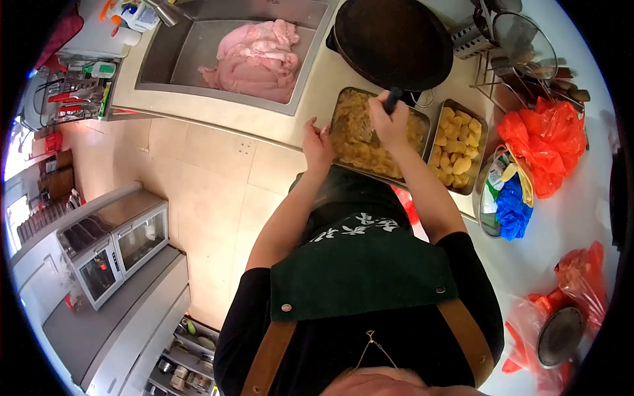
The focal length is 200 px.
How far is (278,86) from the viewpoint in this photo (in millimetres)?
592

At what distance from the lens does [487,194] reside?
1.541 ft

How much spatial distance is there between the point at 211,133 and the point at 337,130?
114.1cm

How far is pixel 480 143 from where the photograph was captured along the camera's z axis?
17.99 inches

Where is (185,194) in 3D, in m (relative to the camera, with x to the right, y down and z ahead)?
(-1.079, -0.045, 1.445)

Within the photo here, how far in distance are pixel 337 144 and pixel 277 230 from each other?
0.27 meters

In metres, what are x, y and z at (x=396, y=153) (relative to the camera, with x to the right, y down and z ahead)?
(0.142, -0.081, 0.329)

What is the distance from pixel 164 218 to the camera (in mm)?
1431

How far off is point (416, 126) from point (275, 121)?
38.3 centimetres

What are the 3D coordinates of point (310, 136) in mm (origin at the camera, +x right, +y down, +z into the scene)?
(-11, -142, 438)

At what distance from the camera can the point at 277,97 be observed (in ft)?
1.98

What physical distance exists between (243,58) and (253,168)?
2.876ft

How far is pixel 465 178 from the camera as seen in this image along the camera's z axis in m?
0.51

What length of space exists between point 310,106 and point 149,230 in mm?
1770

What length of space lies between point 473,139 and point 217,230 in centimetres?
174.5

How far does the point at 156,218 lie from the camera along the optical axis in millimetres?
1372

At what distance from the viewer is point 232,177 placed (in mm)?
1370

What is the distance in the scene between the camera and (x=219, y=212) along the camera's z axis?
4.880 feet
